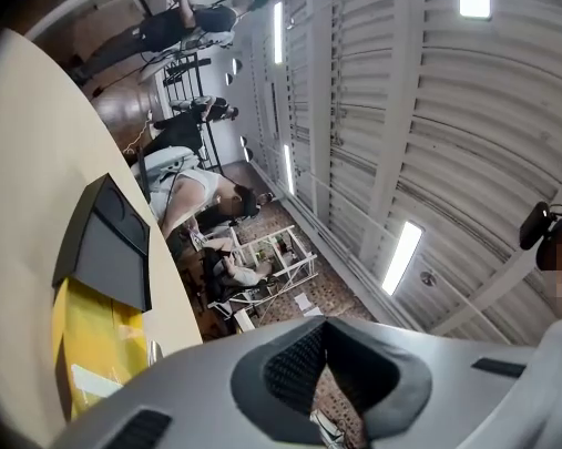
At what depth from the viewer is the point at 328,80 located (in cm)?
212.7

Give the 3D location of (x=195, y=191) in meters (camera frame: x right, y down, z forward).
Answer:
(-0.439, -0.171, 0.843)

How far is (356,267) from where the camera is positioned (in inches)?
102.59

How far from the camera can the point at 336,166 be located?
9.380 ft

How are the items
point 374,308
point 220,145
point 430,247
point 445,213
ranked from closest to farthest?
1. point 445,213
2. point 430,247
3. point 374,308
4. point 220,145

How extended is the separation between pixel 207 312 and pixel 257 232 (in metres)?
2.174

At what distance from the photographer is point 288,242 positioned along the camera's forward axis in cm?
324.7

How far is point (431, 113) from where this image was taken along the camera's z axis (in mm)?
1033

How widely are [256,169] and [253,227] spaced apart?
2211 millimetres

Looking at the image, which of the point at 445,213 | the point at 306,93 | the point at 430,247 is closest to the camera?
the point at 445,213

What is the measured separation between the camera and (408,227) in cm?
117.6

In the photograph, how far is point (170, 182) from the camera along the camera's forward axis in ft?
2.700

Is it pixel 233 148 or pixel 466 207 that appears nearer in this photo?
pixel 466 207

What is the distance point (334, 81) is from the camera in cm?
208.0

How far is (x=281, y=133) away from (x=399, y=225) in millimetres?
3733

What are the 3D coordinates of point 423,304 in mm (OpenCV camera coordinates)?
(1979, 1133, 1679)

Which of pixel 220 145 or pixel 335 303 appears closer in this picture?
pixel 335 303

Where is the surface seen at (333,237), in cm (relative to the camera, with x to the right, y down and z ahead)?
(99.9, 25.3, 311.9)

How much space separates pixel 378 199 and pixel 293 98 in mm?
3220

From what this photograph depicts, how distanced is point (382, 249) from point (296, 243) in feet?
4.909

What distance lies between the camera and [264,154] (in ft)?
16.699

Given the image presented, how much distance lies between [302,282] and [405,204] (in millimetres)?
2071

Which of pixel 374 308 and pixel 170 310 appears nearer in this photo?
pixel 170 310
